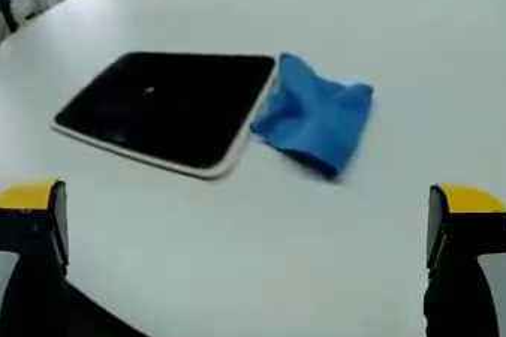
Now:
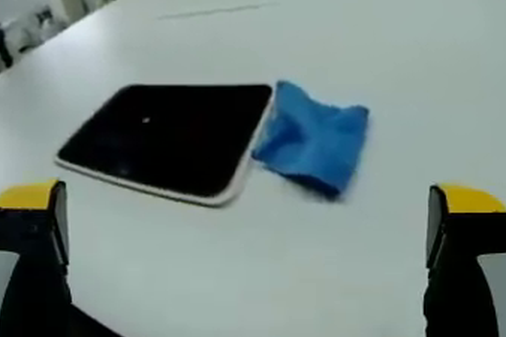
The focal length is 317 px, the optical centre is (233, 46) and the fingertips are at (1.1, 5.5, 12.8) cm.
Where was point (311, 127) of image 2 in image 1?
[314, 104]
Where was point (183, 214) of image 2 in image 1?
[179, 187]
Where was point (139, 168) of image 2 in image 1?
[137, 136]
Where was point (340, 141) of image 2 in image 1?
[341, 118]
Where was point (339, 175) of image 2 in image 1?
[338, 156]
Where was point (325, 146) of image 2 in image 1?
[326, 123]
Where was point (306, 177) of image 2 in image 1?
[304, 154]
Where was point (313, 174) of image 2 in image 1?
[311, 152]
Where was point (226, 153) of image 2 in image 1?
[226, 125]
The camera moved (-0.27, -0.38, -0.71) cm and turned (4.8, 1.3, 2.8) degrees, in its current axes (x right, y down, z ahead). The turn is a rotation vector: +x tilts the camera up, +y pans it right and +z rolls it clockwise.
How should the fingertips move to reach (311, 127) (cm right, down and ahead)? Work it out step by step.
Same point in image 1: (314, 104)
Lens distortion: small
With the camera's turn undone = (314, 104) rotated by (-4.8, -1.3, -2.8) degrees = (311, 128)
Shift in y = 128 − 127 = 1 px, too small to triangulate
Estimated depth ≈ 23.8 cm
Right of the camera ≈ 6.2 cm
Down from the camera ≈ 6.4 cm
Offset = (right, down, depth) − fingertips = (6.2, 6.4, 23.8) − (1.1, 5.5, 12.8) = (5.1, 0.9, 11.0) cm
If I closed now, would that point be between the fingertips? no
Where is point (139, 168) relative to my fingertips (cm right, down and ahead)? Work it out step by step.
Same point in image 1: (137, 136)
Lens distortion: too large to triangulate
Estimated depth ≈ 27.1 cm
Right of the camera ≈ -8.7 cm
Down from the camera ≈ 11.4 cm
Offset = (right, down, depth) − fingertips = (-8.7, 11.4, 27.1) − (1.1, 5.5, 12.8) = (-9.8, 5.9, 14.3) cm
If I closed now, would that point be between the fingertips? no
